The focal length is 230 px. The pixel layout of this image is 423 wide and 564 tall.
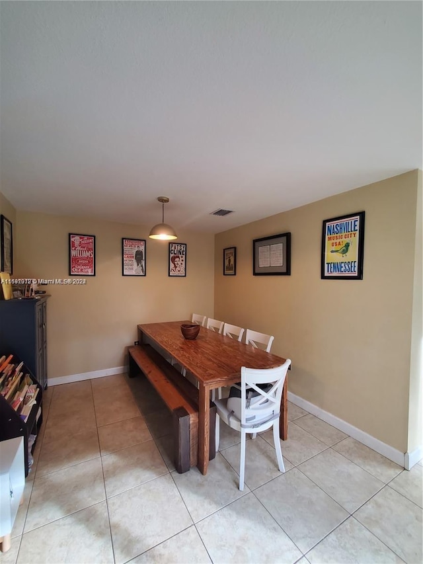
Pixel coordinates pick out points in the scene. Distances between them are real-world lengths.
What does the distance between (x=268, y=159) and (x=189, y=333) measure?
194 centimetres

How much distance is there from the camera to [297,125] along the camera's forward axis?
1355 mm

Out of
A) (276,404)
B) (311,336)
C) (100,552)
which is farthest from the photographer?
(311,336)

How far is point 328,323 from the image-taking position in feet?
8.05

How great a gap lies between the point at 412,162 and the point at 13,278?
4.28 metres

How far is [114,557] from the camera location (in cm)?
124

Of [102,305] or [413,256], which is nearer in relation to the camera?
[413,256]

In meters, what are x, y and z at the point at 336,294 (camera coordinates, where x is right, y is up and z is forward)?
(1.28, -0.13, 2.38)

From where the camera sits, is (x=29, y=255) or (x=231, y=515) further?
(x=29, y=255)

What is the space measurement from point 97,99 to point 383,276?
2.40 metres

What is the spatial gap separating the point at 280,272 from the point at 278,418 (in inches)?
67.6

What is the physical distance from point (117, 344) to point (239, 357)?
2.30 metres

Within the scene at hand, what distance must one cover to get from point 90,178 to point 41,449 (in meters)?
2.41

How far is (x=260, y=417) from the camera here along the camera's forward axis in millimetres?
1781

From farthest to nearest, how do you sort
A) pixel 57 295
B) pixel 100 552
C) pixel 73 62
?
pixel 57 295, pixel 100 552, pixel 73 62

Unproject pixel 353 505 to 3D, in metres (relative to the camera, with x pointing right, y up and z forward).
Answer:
(0.95, -1.50, 1.54)

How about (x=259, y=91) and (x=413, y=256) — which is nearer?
(x=259, y=91)

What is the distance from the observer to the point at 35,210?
302 centimetres

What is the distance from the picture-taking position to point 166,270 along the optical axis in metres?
4.04

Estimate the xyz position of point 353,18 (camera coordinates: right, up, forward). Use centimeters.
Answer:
(49, 91, 79)

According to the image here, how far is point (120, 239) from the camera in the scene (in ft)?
11.9

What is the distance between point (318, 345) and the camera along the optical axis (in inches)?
100

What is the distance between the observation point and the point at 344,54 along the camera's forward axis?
0.91 metres
